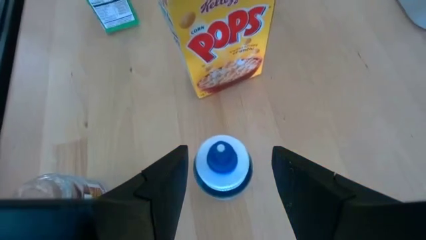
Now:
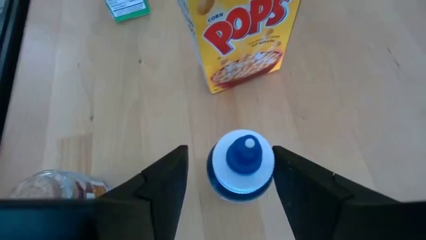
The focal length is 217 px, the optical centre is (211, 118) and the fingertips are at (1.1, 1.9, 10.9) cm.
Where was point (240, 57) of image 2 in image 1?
[223, 64]
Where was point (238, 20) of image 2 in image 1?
[218, 31]
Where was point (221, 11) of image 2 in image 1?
[202, 25]
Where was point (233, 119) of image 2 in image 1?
[220, 121]
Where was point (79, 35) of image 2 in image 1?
[71, 45]
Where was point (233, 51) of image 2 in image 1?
[216, 59]
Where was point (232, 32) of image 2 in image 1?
[214, 42]
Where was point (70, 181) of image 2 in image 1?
[69, 184]
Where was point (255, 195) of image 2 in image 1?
[236, 192]
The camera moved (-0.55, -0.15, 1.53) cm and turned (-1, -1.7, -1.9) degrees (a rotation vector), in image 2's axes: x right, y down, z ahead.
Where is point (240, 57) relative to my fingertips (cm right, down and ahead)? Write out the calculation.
In image 1: (223, 64)
Lens distortion: small
Corrected for the turn = (223, 64) rotated by (1, 1.7, 1.9) degrees = (231, 60)
Shift in x = 231 - 240 = -9 px, too small to triangulate
Depth ≈ 17.3 cm
Right of the camera = (x - centre x) * depth / focal length = (240 - 211) * 17.3 / 217 = 2.3 cm
Down from the camera = (y - centre y) * depth / focal length = (57 - 118) * 17.3 / 217 = -4.9 cm
Offset = (right, down, depth) - fingertips = (2.3, -4.9, 17.3) - (1.1, 1.9, 10.9) = (1.2, -6.8, 6.4) cm
If I closed now, would that point be between the fingertips? no
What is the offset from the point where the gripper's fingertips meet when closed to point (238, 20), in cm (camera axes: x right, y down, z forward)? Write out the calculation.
In image 1: (218, 31)
Lens distortion: small
Corrected for the turn = (218, 31) rotated by (1, 1.7, 1.9) degrees = (227, 27)
Shift in x = 227 - 238 = -11 px
Pixels from centre = 227 - 211 = 16 px
Depth = (focal length * move right - pixels from centre * move ahead) / shift = (217 * (-0.55) - 16 * 1.53) / (-11) = (-119.35 - 24.48) / (-11) = -143.83 / (-11) = 13.1 cm
Right of the camera = (x - centre x) * depth / focal length = (238 - 211) * 13.1 / 217 = 1.6 cm
Down from the camera = (y - centre y) * depth / focal length = (20 - 118) * 13.1 / 217 = -5.9 cm
Offset = (right, down, depth) - fingertips = (1.6, -5.9, 13.1) - (1.1, 1.9, 10.9) = (0.5, -7.8, 2.2) cm
If I closed now, would that point be between the fingertips? no
